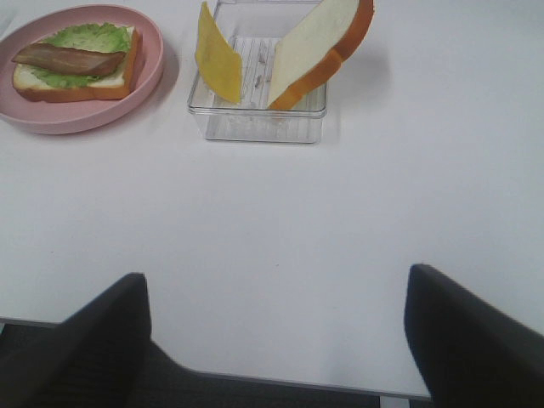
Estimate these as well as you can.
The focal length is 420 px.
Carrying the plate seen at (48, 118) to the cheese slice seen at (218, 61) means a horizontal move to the right in the frame.
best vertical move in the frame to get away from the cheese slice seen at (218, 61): down
